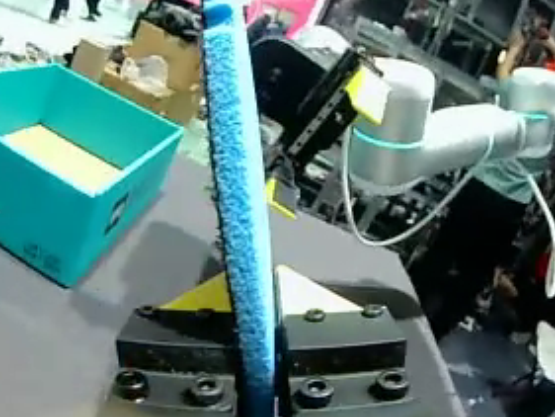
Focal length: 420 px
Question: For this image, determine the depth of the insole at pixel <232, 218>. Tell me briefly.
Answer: From where the picture was taken, the insole at pixel <232, 218> is about 3.0 inches away.

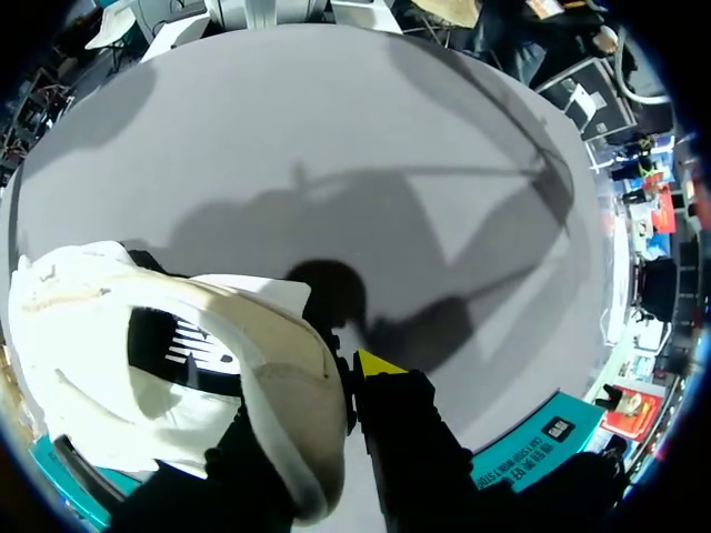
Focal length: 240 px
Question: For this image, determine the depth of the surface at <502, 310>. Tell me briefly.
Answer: From where the picture was taken, the surface at <502, 310> is about 8.8 inches away.

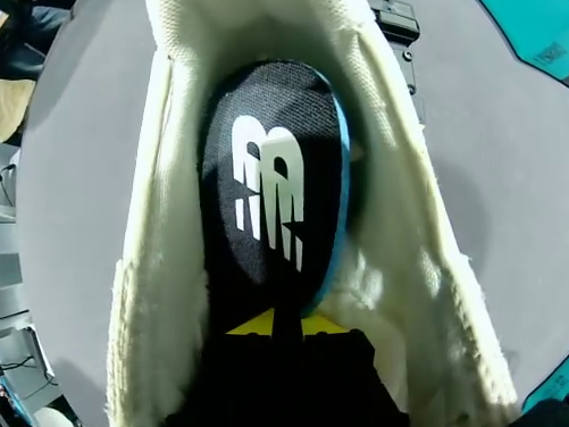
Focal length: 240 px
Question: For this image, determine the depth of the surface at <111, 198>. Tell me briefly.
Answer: From where the picture was taken, the surface at <111, 198> is about 5.7 inches away.

